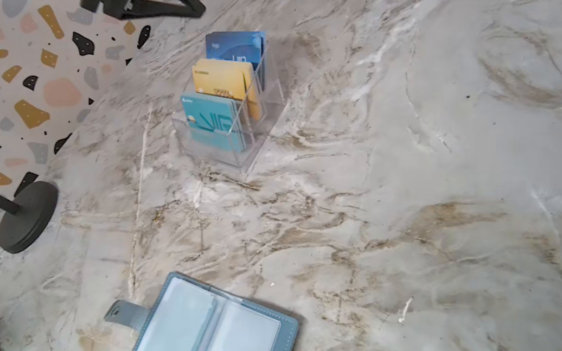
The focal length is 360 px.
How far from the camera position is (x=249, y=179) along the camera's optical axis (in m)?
0.387

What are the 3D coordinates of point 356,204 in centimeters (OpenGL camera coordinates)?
(6.3, -2.5, -31.8)

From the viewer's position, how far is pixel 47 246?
0.493 meters

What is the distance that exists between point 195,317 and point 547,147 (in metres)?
0.305

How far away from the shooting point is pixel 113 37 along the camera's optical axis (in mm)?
707

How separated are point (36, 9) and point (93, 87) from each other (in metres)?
0.142

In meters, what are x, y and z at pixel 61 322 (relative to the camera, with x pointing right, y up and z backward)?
(-0.260, -0.161, -0.400)

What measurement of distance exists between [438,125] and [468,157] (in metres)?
0.040

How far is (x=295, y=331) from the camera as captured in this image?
10.69 inches

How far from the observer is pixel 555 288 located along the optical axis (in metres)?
0.227

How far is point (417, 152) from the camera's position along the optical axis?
31.9 centimetres

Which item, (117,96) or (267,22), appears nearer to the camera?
(267,22)

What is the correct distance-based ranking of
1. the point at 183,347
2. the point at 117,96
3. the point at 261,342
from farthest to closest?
1. the point at 117,96
2. the point at 183,347
3. the point at 261,342

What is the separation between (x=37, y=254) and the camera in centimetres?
49.2

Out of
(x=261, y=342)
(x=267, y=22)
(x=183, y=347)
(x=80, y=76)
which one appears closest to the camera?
(x=261, y=342)

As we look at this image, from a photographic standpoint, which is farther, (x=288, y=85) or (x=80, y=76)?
(x=80, y=76)

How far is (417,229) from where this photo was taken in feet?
0.930

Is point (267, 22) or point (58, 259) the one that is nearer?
point (58, 259)

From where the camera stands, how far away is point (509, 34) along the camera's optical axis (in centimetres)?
34.5

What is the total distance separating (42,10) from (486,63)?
26.19 inches

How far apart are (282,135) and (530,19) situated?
0.238 metres

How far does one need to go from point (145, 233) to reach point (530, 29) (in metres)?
0.420

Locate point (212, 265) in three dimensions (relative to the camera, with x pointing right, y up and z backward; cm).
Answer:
(-6.8, -8.4, -35.0)
